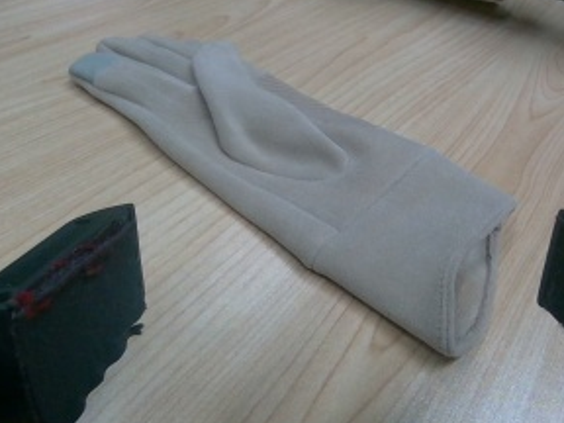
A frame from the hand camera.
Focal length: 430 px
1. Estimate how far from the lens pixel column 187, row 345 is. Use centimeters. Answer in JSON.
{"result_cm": 13.8}
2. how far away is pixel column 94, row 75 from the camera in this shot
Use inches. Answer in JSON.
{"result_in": 9.2}
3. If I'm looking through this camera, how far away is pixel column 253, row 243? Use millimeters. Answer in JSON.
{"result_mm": 169}
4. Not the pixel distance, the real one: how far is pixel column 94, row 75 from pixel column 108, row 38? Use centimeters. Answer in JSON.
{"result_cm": 4.7}
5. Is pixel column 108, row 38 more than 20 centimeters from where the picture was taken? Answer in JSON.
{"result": true}
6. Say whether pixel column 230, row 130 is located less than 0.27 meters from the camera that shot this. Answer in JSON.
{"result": true}
